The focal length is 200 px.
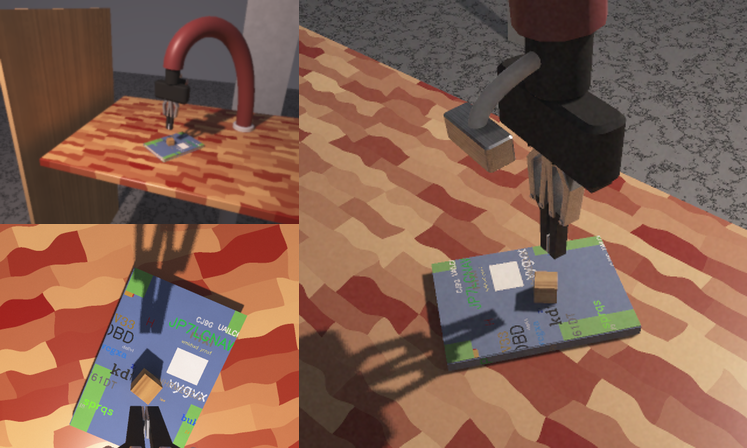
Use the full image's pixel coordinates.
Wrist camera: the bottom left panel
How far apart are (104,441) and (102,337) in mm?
132

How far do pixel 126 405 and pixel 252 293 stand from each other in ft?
0.640

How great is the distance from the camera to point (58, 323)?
0.230m

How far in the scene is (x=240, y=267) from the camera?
0.240 metres

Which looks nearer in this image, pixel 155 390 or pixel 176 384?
pixel 155 390

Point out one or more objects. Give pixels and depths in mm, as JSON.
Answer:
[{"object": "block", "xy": [146, 386], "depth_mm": 207}, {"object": "book", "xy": [162, 346], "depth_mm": 229}]

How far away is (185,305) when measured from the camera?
0.227 meters

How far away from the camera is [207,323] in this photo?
23.0 cm

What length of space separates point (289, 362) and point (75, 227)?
0.294 metres

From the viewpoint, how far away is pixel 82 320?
0.232 meters

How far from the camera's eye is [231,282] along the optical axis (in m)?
0.241

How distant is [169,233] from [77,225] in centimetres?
10.6

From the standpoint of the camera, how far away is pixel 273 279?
0.799ft

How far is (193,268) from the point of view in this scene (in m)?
0.236

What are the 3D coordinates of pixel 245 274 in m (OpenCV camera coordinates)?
(0.108, -0.070, 0.241)

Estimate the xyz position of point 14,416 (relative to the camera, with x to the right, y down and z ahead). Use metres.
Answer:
(-0.170, 0.102, 0.237)
